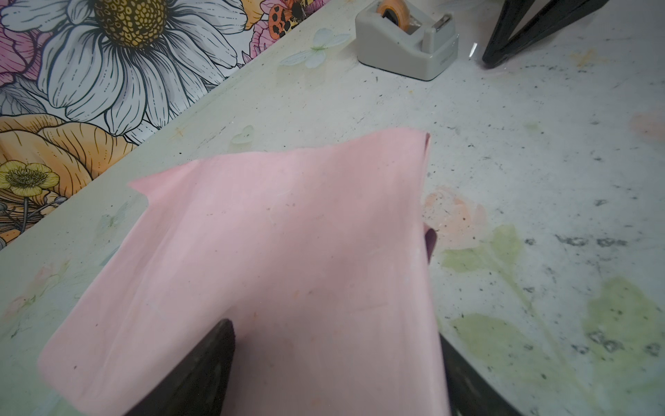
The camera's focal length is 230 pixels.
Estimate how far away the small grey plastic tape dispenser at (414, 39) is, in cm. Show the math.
Physical size ≈ 12.1 cm
Opposite edges: (355, 24), (457, 51)
Size in the image = sqrt((457 - 355)^2 + (51 - 24)^2) = 106 px
Depth = focal length * physical size / size in the image = 230 * 12.1 / 106 = 26.3 cm
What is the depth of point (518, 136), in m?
0.192
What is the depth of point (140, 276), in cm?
13.3
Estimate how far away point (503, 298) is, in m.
0.140
